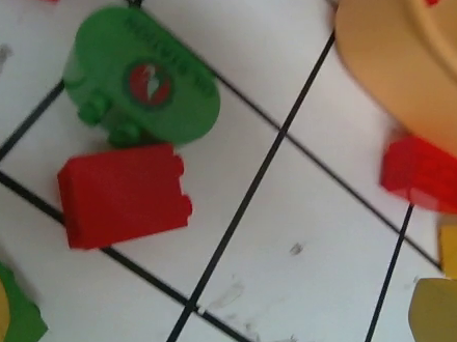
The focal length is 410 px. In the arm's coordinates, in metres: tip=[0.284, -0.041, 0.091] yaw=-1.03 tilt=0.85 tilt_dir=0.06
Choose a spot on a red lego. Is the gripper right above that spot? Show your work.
Red lego: pixel (123, 195)
Where the gripper would land: (110, 281)
Gap right in the picture ≈ -0.006 m, after correcting for the viewing angle (in raw pixels, the point is right of the landing spot)
Gap up in the picture ≈ 0.031 m
Picture right, in the arm's axes = (cos(yaw), sin(yaw)) = (cos(-1.03), sin(-1.03)) = (0.515, -0.857)
Picture up, in the arm's axes = (-sin(yaw), cos(yaw)) = (0.857, 0.515)
Move = gap right × picture right + gap up × picture up = -0.006 × (0.515, -0.857) + 0.031 × (0.857, 0.515) = (0.023, 0.021) m
Goal = tip + move = (0.284, -0.041) + (0.023, 0.021) = (0.307, -0.020) m
Length of the move = √(0.023² + 0.021²) = 0.031 m
Lined up (within 0.02 m)? 0.031 ≥ 0.02, so no
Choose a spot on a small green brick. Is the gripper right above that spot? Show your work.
Small green brick: pixel (28, 328)
Where the gripper would land: (110, 281)
Gap right in the picture ≈ -0.030 m
Gap up in the picture ≈ -0.013 m
Picture right, in the arm's axes = (cos(yaw), sin(yaw)) = (cos(-1.03), sin(-1.03)) = (0.515, -0.857)
Picture up, in the arm's axes = (-sin(yaw), cos(yaw)) = (0.857, 0.515)
Move = gap right × picture right + gap up × picture up = -0.030 × (0.515, -0.857) + (-0.013) × (0.857, 0.515) = (-0.027, 0.019) m
Goal = tip + move = (0.284, -0.041) + (-0.027, 0.019) = (0.257, -0.022) m
Length of the move = √((-0.027)² + 0.019²) = 0.033 m
Lined up (within 0.02 m)? 0.033 ≥ 0.02, so no
